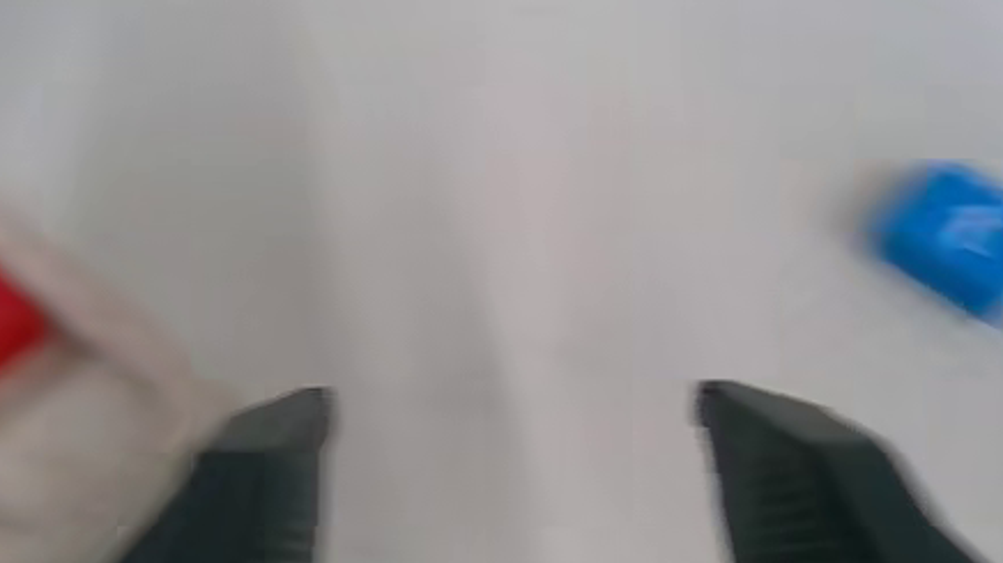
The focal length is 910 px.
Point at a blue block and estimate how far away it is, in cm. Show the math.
Pixel: (958, 233)
Edge pixels: (933, 287), (997, 184)
Apparent size = sqrt((997 - 933)^2 + (287 - 184)^2) = 121 px
True size ≈ 2.7 cm
Depth = focal length * true size / apparent size = 910 * 2.7 / 121 = 20.3 cm
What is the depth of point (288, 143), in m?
0.213
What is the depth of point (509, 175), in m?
0.213
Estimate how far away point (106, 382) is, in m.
0.173
